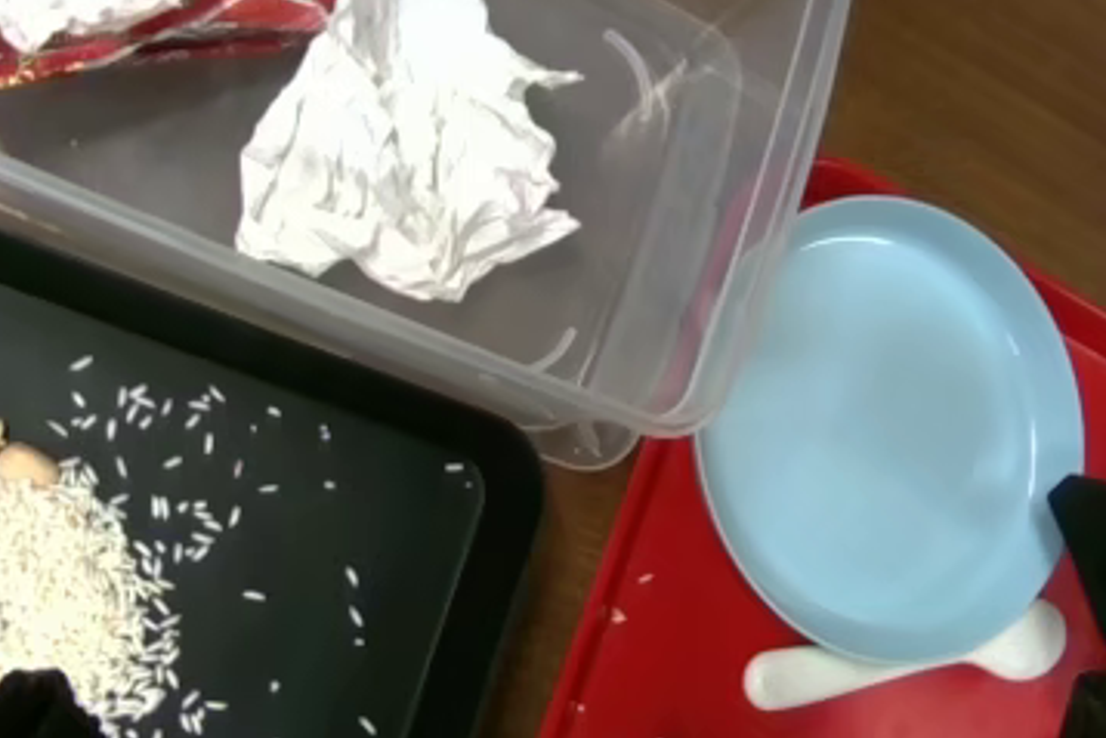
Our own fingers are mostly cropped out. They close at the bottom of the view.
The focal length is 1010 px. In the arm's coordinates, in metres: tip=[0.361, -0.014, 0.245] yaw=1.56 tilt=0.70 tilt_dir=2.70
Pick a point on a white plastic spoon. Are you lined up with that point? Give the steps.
White plastic spoon: pixel (801, 674)
Spot straight below the gripper: (319, 589)
Offset right in the image: about 0.179 m
Offset up in the image: about -0.032 m
Image right, in the arm's axes = (cos(yaw), sin(yaw)) = (cos(1.56), sin(1.56)) = (0.011, 1.000)
Image up, in the arm's axes = (-sin(yaw), cos(yaw)) = (-1.000, 0.011)
Move = offset right * image right + offset up * image up = 0.179 * (0.011, 1.000) + (-0.032) * (-1.000, 0.011) = (0.034, 0.179) m
New position = tip + move = (0.361, -0.014) + (0.034, 0.179) = (0.395, 0.165) m
Distance to move = sqrt(0.034^2 + 0.179^2) = 0.182 m
Lined up (within 0.02 m)? 0.182 >= 0.02, so no
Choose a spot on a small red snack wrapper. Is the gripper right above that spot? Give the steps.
Small red snack wrapper: pixel (251, 13)
Spot straight below the gripper: (319, 589)
Offset right in the image: about -0.034 m
Offset up in the image: about 0.185 m
Image right, in the arm's axes = (cos(yaw), sin(yaw)) = (cos(1.56), sin(1.56)) = (0.011, 1.000)
Image up, in the arm's axes = (-sin(yaw), cos(yaw)) = (-1.000, 0.011)
Move = offset right * image right + offset up * image up = -0.034 * (0.011, 1.000) + 0.185 * (-1.000, 0.011) = (-0.185, -0.032) m
New position = tip + move = (0.361, -0.014) + (-0.185, -0.032) = (0.176, -0.046) m
Distance to move = sqrt((-0.185)^2 + (-0.032)^2) = 0.188 m
Lined up (within 0.02 m)? 0.188 >= 0.02, so no
